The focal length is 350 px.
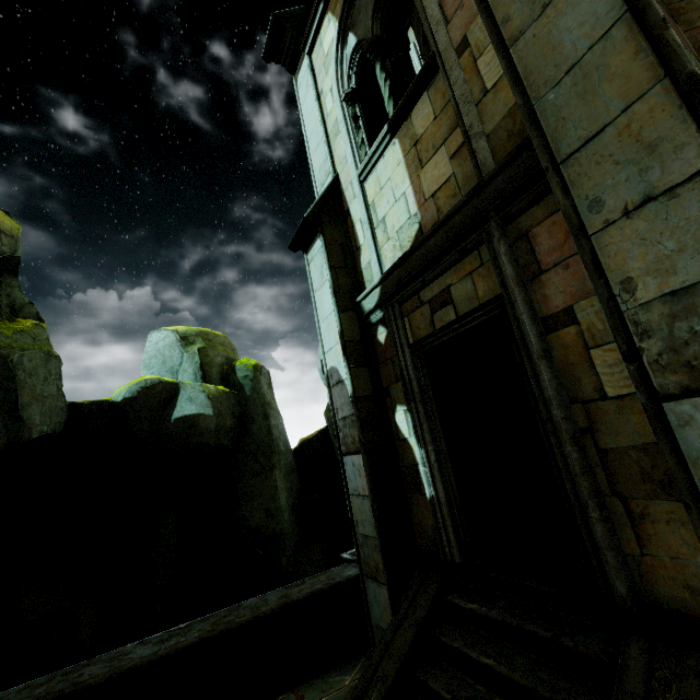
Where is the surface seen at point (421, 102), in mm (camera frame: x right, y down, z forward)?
(890, -3077, 4348)

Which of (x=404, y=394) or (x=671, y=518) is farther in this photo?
(x=404, y=394)

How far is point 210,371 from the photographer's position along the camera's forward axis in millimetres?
8820

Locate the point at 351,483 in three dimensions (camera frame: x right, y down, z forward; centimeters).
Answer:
(2, 199, 519)

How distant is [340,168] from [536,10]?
4088 millimetres

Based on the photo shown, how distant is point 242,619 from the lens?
459cm

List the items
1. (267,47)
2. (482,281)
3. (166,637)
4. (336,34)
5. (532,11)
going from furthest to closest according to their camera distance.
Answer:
(267,47), (336,34), (166,637), (482,281), (532,11)

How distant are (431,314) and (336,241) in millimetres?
2374

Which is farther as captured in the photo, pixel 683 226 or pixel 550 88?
pixel 550 88

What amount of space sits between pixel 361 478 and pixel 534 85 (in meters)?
4.58

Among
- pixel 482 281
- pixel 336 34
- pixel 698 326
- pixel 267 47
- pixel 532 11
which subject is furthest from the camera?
pixel 267 47

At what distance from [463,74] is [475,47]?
0.78 ft

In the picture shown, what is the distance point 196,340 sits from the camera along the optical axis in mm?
9328

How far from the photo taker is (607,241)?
217 cm

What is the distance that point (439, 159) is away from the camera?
162 inches

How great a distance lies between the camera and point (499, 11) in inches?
109

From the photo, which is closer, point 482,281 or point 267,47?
point 482,281

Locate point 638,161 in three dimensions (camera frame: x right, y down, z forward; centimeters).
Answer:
(167, -109, 202)

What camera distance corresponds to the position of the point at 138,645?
4.41 m

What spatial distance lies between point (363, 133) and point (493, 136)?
299 centimetres

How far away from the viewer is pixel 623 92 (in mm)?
2072

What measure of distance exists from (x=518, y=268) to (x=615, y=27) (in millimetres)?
1613

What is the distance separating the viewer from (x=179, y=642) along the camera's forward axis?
4.27m
